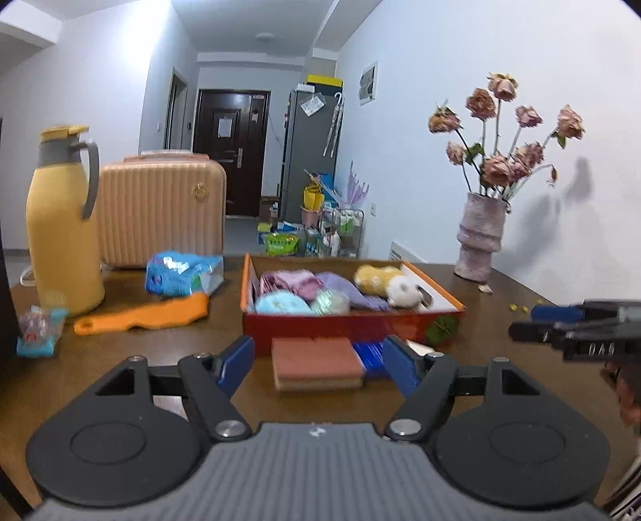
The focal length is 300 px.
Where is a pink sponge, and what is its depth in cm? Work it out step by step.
Position in the image: (317, 363)
Endpoints: (272, 365), (362, 364)
Span in the image = √((362 - 272)² + (365 - 364)²) = 90 px
Actual span ≈ 10.6 cm
Depth = focal length × actual span / span in the image = 300 × 10.6 / 90 = 35.3 cm
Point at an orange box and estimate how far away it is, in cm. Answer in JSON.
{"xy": [353, 321], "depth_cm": 38.5}
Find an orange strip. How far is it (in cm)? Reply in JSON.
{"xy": [144, 317], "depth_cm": 42.5}
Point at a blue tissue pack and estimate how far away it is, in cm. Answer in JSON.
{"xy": [182, 277], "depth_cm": 49.8}
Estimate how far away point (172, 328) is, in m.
0.42
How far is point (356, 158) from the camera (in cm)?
250.1
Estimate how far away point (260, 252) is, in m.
3.20
